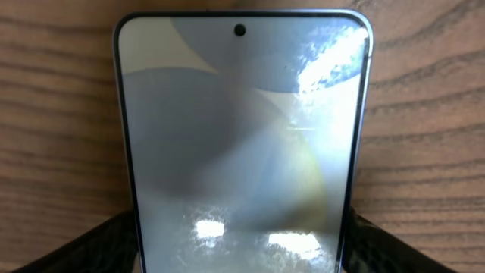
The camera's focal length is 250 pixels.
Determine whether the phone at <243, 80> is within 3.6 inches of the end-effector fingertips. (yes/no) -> Yes.
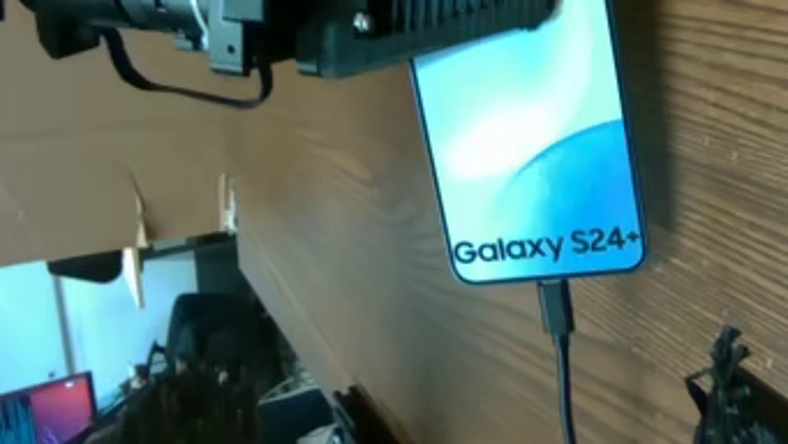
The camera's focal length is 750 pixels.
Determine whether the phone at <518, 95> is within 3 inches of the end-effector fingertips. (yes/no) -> No.
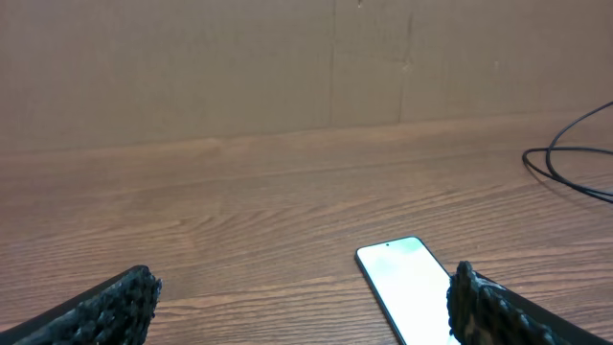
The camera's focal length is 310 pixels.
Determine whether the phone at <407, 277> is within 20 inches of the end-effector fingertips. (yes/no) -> Yes.
